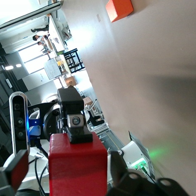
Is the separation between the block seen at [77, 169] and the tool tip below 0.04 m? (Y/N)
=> Y.
